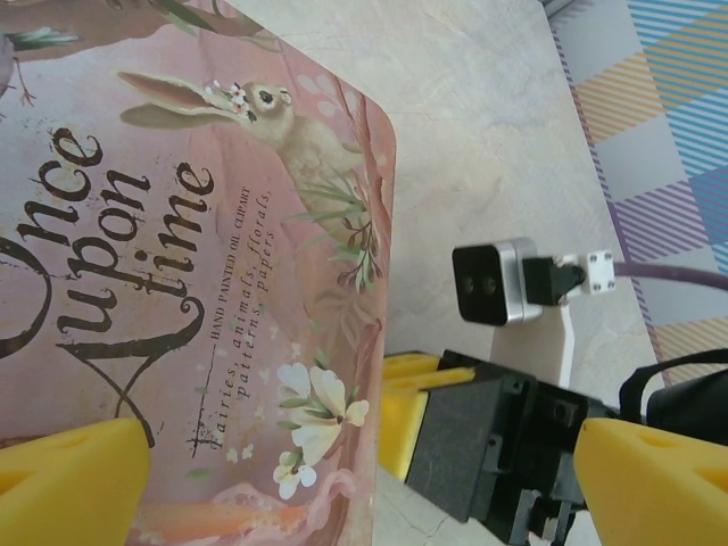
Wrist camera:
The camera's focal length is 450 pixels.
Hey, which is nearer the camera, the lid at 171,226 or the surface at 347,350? The lid at 171,226.
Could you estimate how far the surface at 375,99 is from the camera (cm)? 31.6cm.
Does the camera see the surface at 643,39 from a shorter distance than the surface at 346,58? No.
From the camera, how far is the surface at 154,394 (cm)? 10.1cm.
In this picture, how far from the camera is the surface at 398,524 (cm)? 24.3cm.
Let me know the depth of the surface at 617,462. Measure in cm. 8.0cm.
